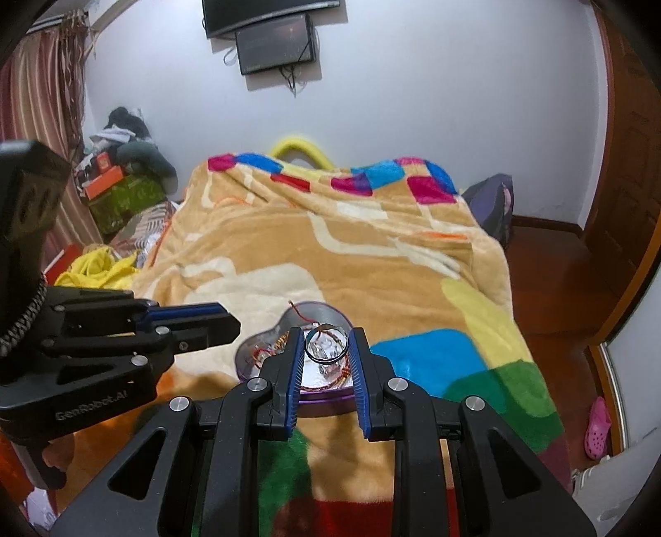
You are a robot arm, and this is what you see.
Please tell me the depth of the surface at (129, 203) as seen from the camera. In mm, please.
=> Roughly 1247 millimeters from the viewpoint.
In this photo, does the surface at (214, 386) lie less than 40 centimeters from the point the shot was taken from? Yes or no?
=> Yes.
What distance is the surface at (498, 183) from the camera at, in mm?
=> It's roughly 1015 millimeters from the lens.
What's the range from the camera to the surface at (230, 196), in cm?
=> Estimated at 58.3 centimeters.
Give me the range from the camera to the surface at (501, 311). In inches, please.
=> Looks like 9.5 inches.
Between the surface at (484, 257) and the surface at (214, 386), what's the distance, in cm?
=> Looks like 44.2 centimeters.
